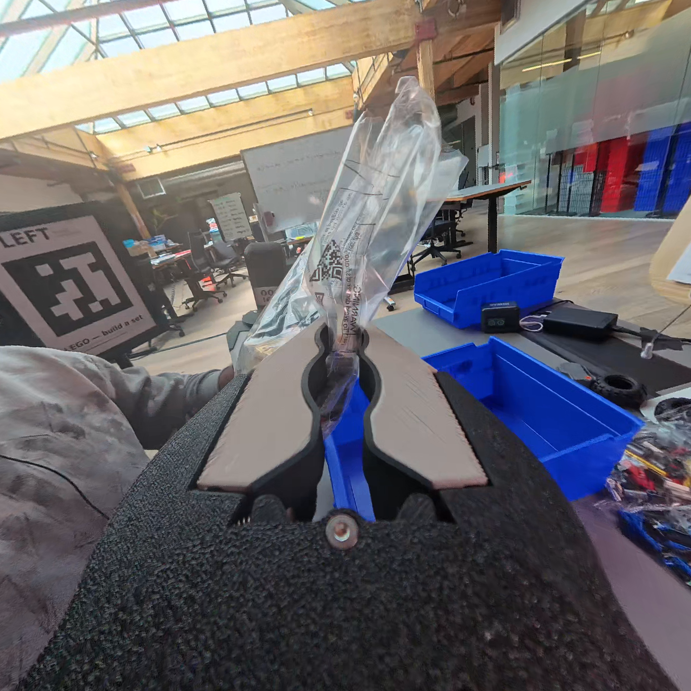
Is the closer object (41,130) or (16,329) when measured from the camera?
(16,329)

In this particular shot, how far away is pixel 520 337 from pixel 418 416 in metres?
0.634

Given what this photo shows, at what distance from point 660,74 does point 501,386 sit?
483.5cm

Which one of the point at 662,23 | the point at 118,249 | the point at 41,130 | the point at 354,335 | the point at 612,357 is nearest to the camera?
the point at 354,335

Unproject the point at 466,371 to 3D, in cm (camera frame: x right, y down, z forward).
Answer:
(18.8, 4.1, 45.0)

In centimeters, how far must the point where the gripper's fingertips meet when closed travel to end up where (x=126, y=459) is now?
32.9

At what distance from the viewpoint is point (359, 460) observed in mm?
420

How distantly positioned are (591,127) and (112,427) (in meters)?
5.688

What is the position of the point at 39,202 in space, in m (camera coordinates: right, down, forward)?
(-5.081, -2.369, 4.812)

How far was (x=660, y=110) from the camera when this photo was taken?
3.052 meters

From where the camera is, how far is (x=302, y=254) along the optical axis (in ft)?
0.663

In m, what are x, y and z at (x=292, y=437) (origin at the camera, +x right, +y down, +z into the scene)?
(-0.014, 0.023, 0.074)

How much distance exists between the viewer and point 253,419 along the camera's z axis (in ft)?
0.259

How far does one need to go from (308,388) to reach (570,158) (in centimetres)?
592.1

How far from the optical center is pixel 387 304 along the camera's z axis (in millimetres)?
2749

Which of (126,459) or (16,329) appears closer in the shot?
(126,459)

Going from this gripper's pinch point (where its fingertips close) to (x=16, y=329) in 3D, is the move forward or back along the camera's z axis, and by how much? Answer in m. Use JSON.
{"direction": "forward", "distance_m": 0.379}

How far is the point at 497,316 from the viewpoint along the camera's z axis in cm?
62.3

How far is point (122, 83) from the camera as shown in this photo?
4.139 m

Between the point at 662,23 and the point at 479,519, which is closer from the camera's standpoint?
the point at 479,519

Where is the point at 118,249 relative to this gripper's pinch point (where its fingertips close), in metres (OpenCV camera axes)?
(-0.508, -0.200, 0.497)

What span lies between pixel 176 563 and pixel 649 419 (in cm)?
52.9

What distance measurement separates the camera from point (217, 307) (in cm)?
441.4

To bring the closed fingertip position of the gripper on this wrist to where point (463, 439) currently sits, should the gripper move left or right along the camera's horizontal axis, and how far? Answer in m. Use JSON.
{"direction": "right", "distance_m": 0.030}

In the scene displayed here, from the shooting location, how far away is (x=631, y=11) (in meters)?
3.056

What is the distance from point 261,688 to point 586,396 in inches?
14.97

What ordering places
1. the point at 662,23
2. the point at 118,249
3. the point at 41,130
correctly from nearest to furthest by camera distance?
the point at 118,249 → the point at 662,23 → the point at 41,130
